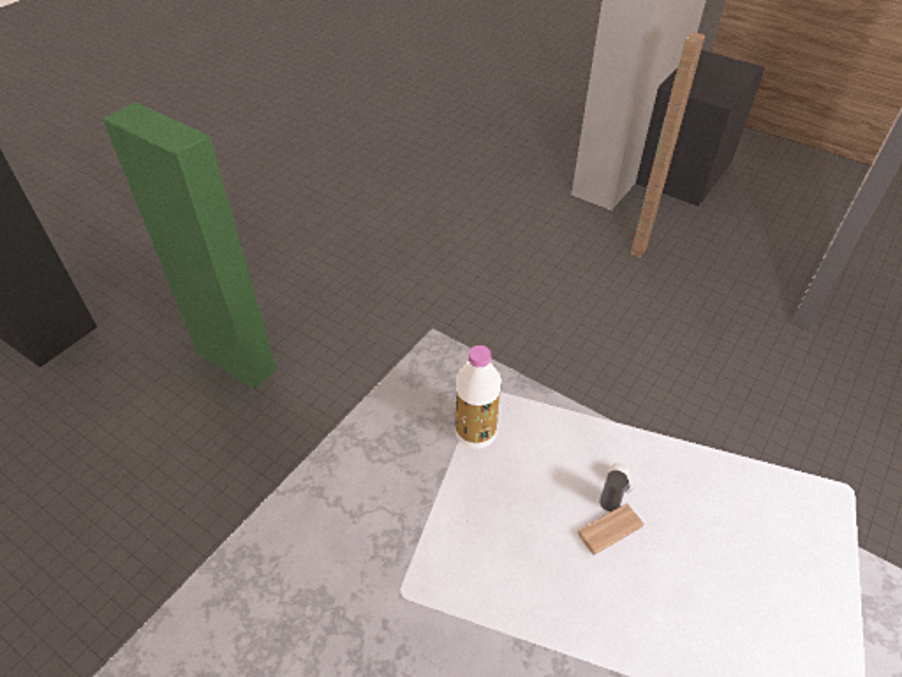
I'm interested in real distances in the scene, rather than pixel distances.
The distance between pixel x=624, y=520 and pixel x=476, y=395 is 272 millimetres.
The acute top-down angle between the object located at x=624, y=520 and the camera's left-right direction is 29 degrees.
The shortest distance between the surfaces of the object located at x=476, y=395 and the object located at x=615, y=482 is 181 millimetres.
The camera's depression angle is 48 degrees.
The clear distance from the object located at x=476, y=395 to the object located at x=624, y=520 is 190 millimetres.
